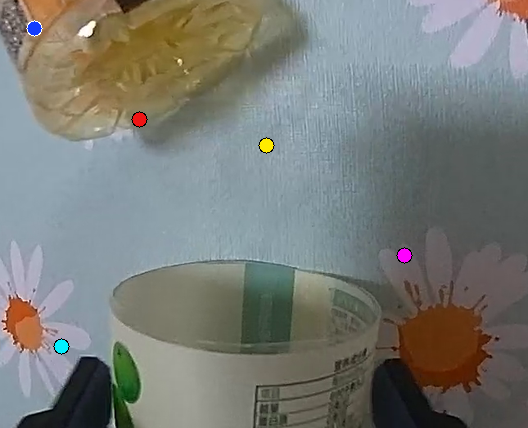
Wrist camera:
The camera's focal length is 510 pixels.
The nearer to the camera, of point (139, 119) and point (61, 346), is point (139, 119).
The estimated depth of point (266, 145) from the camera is 140 mm.
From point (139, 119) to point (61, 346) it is 93 mm.
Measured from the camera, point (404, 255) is 132 mm away.
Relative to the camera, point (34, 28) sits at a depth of 91 mm.
